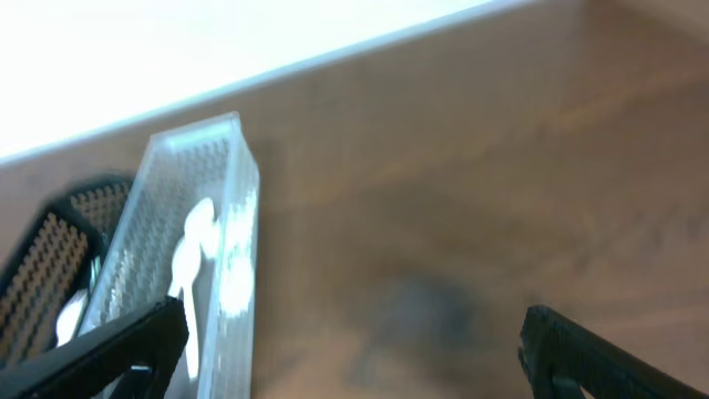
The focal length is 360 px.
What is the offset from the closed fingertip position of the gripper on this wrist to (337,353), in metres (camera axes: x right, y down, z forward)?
(-0.012, 0.106, 0.230)

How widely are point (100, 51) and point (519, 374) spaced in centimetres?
73.2

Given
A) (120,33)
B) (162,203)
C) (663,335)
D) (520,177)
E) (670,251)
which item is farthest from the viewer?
(120,33)

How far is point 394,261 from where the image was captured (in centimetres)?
37.4

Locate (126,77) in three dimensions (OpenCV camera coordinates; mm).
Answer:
(-394, -212, 626)

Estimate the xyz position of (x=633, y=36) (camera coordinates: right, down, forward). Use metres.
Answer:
(0.420, -0.241, 0.530)

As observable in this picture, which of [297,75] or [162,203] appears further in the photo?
[297,75]

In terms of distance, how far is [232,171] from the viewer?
0.38 metres

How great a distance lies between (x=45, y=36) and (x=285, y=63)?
0.37m

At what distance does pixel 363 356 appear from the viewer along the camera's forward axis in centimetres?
31.8

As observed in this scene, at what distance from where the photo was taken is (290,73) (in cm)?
68.5

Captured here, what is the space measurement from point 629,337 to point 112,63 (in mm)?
780

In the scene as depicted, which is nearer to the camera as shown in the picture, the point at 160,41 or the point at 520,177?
the point at 520,177

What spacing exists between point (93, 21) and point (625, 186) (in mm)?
756

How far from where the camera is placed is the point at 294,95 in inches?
24.88

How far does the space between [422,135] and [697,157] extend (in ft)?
0.96

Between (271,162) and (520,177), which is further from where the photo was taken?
(271,162)

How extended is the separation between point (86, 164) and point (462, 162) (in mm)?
636

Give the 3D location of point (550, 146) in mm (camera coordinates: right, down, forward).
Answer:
(238, -61, 427)

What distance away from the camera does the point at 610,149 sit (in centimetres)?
40.6

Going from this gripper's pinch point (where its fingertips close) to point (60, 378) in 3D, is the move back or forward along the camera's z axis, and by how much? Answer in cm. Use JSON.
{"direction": "back", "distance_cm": 3.6}

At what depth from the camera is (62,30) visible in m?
0.55

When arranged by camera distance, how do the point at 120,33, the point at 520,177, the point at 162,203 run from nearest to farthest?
the point at 520,177 → the point at 162,203 → the point at 120,33

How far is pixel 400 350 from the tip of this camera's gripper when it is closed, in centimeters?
24.5

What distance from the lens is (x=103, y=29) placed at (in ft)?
1.85

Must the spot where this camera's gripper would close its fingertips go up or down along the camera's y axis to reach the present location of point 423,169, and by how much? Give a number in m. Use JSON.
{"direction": "up", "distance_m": 0.071}

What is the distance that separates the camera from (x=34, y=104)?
0.63m
